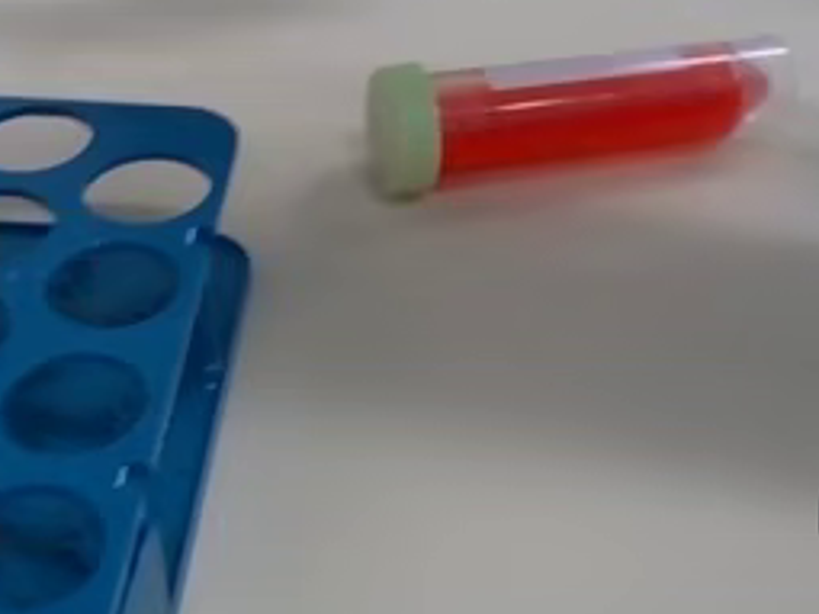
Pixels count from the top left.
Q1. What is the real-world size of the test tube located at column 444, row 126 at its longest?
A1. 112 mm.

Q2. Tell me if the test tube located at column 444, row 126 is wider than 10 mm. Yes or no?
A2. Yes.

